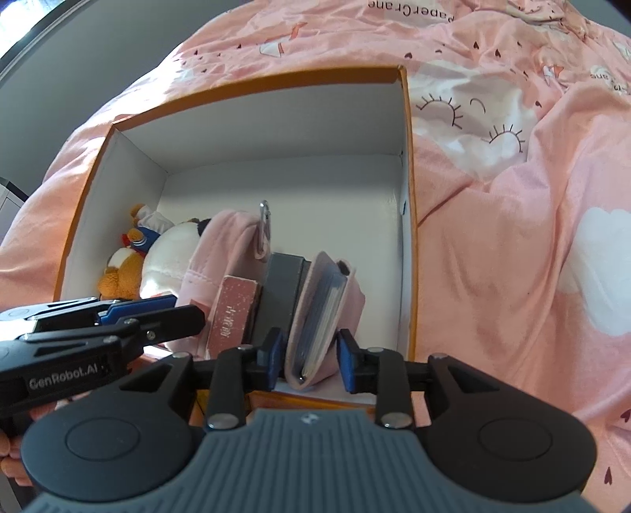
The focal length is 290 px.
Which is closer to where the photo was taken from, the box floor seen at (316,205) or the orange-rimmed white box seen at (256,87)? the orange-rimmed white box
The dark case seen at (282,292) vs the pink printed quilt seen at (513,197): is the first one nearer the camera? yes
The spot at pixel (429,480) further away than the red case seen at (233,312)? no
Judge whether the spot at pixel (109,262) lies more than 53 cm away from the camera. no
